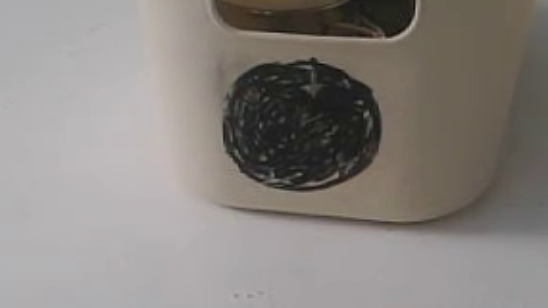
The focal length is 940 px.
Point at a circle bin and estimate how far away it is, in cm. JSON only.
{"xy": [375, 129], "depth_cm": 38.5}
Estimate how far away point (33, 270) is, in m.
0.409
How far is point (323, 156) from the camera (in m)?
0.399
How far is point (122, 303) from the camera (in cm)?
38.8
